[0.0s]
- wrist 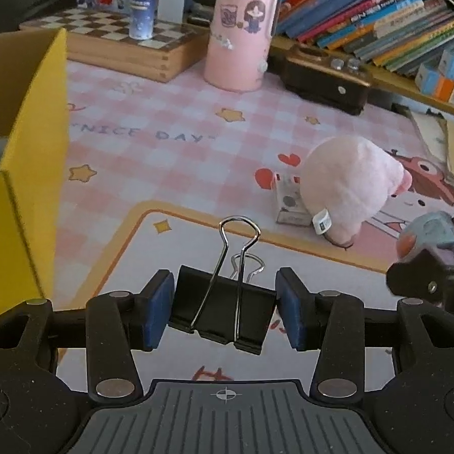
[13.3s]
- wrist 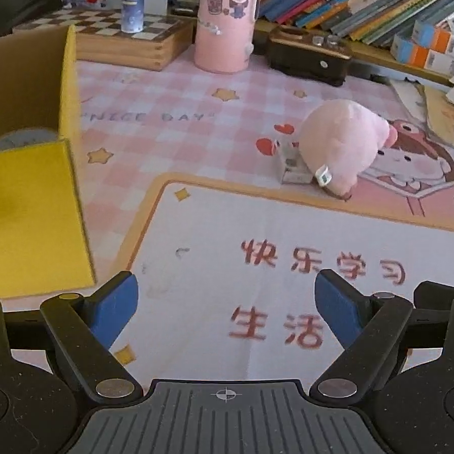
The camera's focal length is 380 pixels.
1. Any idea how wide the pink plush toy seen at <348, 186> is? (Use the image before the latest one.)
7.7cm.
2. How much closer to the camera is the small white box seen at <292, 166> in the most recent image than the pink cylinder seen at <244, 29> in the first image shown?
9.5cm.
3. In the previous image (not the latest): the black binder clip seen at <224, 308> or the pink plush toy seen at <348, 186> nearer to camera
The black binder clip.
